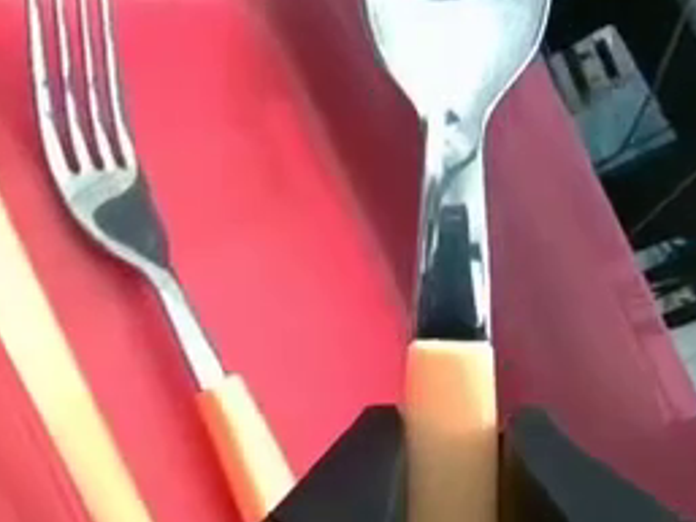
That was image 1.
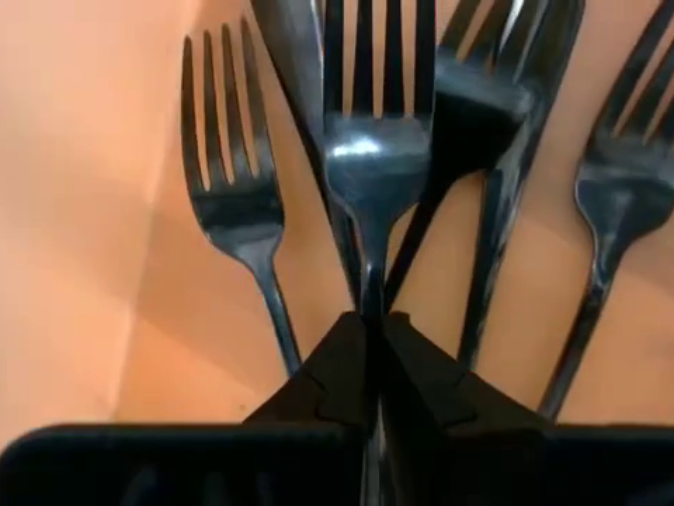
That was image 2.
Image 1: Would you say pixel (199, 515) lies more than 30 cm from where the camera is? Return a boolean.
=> false
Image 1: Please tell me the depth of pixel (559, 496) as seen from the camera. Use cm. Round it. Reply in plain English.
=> Around 8 cm.
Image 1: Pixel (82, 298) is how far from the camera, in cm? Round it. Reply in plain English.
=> 17 cm, roughly.
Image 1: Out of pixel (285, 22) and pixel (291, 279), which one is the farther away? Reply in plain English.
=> Pixel (285, 22) is further.
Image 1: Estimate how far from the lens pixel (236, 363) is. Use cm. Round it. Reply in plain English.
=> Its depth is about 19 cm.
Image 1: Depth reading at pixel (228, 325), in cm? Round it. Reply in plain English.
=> It's about 20 cm away.
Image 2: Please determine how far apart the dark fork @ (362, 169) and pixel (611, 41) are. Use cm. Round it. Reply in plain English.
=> Approximately 8 cm.
